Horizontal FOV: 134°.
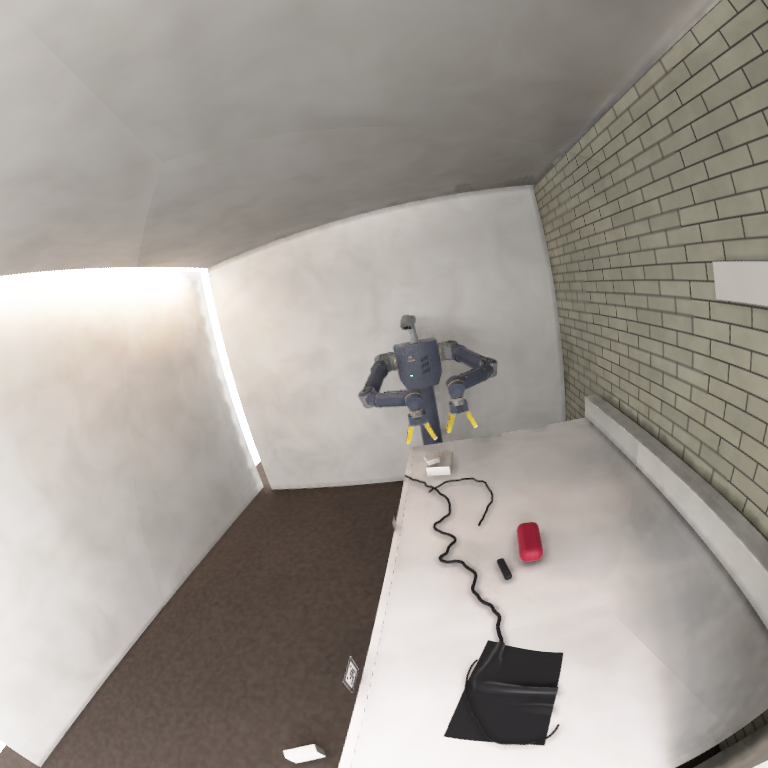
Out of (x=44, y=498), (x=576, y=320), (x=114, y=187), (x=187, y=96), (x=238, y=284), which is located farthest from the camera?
(x=238, y=284)

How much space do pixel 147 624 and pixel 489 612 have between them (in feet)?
7.891

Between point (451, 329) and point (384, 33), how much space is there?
2252 millimetres

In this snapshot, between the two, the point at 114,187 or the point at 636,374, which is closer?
the point at 114,187

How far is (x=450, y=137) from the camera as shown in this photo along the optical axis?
4.299 ft

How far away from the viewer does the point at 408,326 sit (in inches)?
83.47

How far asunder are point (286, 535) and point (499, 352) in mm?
2412

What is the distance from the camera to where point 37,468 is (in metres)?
1.087

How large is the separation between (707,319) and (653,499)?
759 mm

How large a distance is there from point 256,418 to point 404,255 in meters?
2.143

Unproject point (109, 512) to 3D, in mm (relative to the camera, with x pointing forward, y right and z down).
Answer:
(1548, -1864, 873)

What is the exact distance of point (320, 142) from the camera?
116.8 cm

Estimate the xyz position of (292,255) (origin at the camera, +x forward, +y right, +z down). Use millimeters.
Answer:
(2679, -813, -1141)

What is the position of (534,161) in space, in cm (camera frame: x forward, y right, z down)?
(167.6, 100.8, -149.0)

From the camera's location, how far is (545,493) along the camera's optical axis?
130.4cm

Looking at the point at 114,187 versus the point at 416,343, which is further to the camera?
the point at 416,343

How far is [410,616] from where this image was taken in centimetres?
86.7

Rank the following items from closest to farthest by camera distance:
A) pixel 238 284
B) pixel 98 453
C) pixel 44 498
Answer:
1. pixel 44 498
2. pixel 98 453
3. pixel 238 284

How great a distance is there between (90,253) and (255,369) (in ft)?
6.316

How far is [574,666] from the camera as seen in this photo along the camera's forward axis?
524mm

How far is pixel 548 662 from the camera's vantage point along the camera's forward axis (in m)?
0.569

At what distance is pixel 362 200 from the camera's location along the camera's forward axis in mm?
2150

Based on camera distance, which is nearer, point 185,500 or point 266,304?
point 185,500
